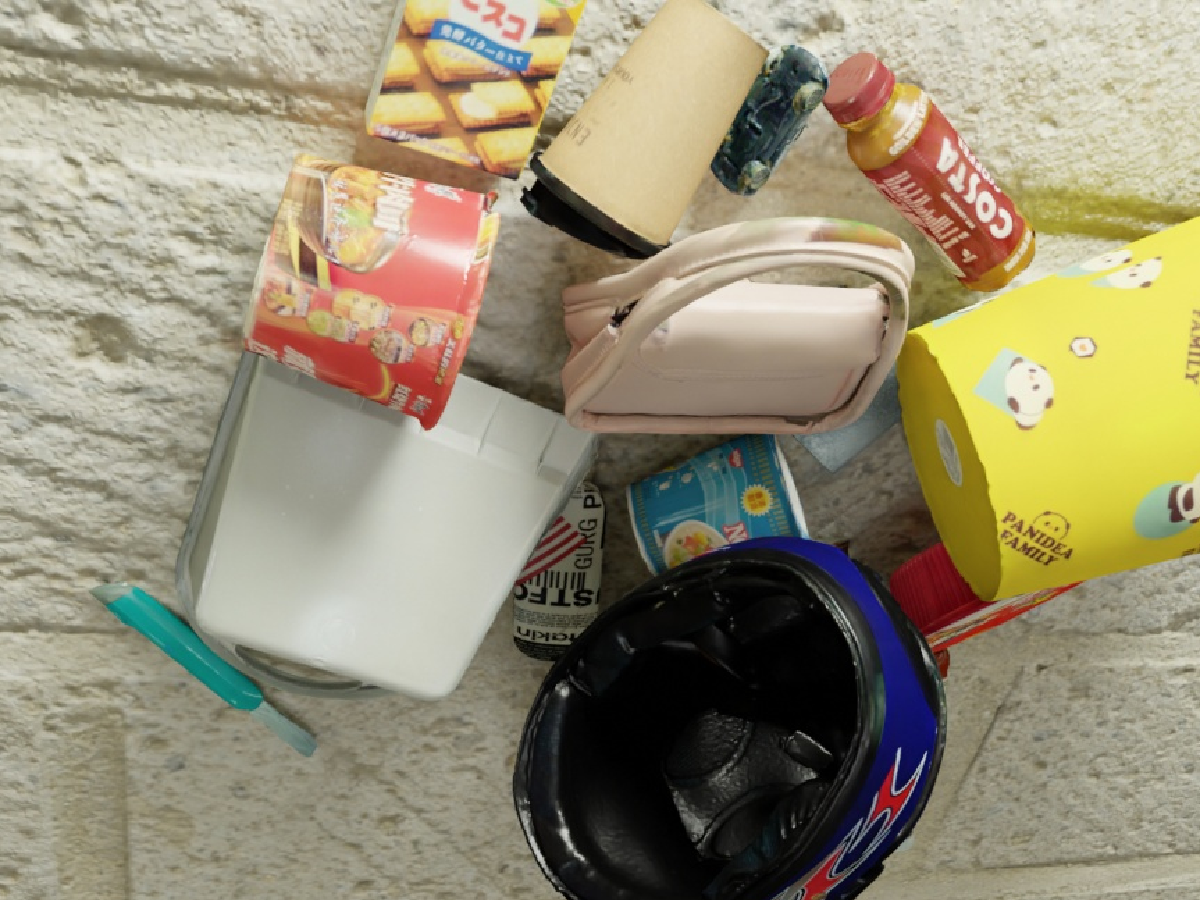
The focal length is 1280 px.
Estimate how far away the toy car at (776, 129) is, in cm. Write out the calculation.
Edge pixels: (811, 52), (724, 187)
Real span: about 9.3 cm
Span in pixels = sqrt((811 - 724)^2 + (187 - 52)^2) = 161 px
Depth = focal length * real span / span in pixels = 1280 * 9.3 / 161 = 73.9 cm
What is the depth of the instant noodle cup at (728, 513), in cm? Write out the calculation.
Edge pixels: (631, 524), (795, 484)
Real span: about 11.7 cm
Span in pixels = sqrt((795 - 631)^2 + (524 - 484)^2) = 169 px
Depth = focal length * real span / span in pixels = 1280 * 11.7 / 169 = 88.6 cm
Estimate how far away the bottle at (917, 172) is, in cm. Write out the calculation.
Edge pixels: (839, 64), (1010, 281)
Real span: about 16.8 cm
Span in pixels = sqrt((1010 - 839)^2 + (281 - 64)^2) = 276 px
Depth = focal length * real span / span in pixels = 1280 * 16.8 / 276 = 77.9 cm
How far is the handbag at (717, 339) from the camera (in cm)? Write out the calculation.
Edge pixels: (564, 326), (908, 326)
Real span: about 19.3 cm
Span in pixels = 908 - 564 = 344 px
Depth = focal length * real span / span in pixels = 1280 * 19.3 / 344 = 71.8 cm
